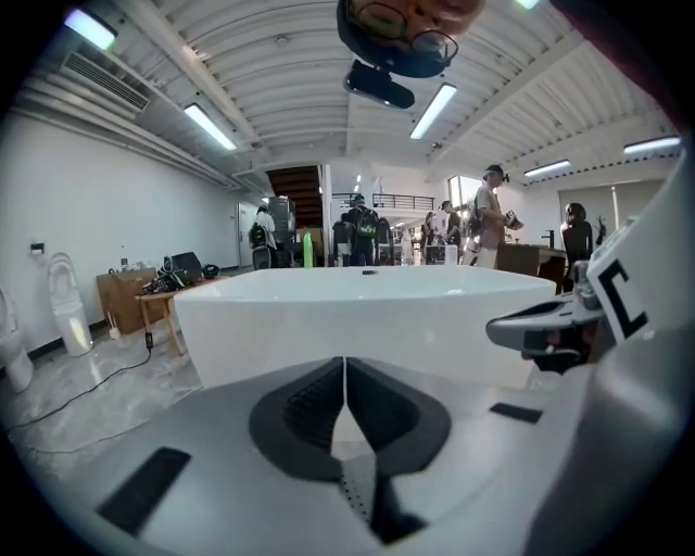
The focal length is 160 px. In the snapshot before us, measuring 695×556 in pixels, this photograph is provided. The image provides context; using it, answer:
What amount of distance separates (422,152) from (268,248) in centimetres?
365.1

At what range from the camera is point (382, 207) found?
7574mm

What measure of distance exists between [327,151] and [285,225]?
179.2cm

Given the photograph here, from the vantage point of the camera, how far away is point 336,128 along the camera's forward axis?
2054mm

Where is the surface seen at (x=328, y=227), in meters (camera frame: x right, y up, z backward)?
(-0.383, 1.134, -3.597)

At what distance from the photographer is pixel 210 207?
297.4 centimetres

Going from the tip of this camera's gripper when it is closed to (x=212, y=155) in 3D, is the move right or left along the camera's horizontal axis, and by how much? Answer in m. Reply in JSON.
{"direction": "left", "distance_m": 2.585}

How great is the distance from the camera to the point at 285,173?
336.9 cm

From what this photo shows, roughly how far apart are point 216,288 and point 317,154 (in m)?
3.439

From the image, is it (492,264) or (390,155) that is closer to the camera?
(492,264)

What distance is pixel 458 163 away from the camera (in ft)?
9.623

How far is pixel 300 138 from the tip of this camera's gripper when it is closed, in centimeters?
361.9

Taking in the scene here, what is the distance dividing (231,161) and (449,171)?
4778 mm

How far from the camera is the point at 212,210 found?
3063mm

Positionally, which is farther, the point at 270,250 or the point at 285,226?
the point at 285,226

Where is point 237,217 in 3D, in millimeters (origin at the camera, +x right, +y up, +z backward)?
(-3126, 1736, -4088)

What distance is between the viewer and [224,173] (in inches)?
110.44

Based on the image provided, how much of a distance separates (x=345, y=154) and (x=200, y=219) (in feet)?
11.098

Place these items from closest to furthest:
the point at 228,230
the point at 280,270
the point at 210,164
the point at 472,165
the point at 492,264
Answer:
the point at 280,270
the point at 492,264
the point at 210,164
the point at 472,165
the point at 228,230

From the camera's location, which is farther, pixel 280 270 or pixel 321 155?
pixel 321 155

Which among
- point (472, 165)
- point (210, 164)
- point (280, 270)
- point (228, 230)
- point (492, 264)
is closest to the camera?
point (280, 270)

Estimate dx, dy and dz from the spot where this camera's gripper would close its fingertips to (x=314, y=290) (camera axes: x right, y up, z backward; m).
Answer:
(-0.196, -0.025, -0.868)

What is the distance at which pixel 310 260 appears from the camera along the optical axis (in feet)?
3.361

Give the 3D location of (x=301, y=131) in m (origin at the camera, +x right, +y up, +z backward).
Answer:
(-0.706, 2.341, -2.066)

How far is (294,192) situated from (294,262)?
6.681 ft

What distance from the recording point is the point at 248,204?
179.80 inches
